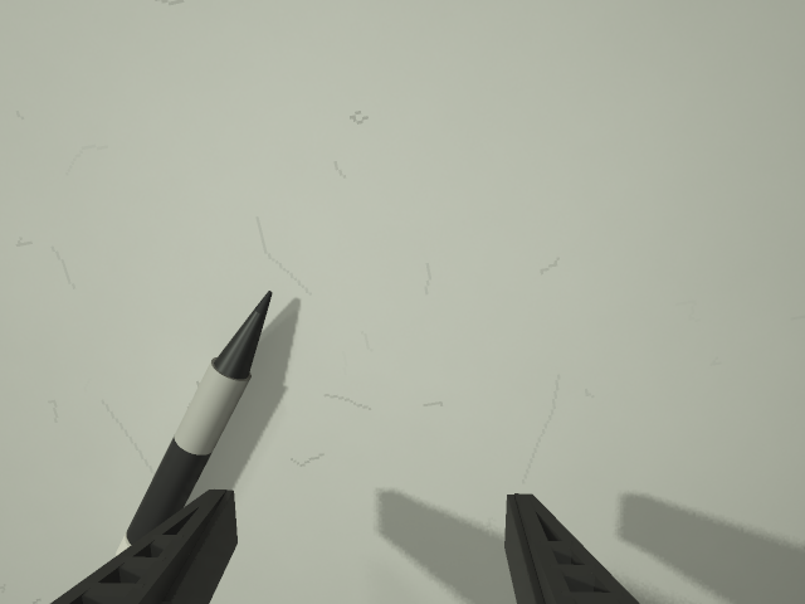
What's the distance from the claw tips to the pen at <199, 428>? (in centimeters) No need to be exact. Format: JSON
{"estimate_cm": 5}
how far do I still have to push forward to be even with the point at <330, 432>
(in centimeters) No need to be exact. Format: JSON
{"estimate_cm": 3}
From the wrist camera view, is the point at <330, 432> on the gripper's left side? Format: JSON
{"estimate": true}
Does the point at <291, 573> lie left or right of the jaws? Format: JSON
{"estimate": "left"}
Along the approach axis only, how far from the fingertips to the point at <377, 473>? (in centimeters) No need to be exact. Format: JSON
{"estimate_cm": 3}
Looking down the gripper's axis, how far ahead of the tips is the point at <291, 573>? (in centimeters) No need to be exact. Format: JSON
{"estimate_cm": 3}
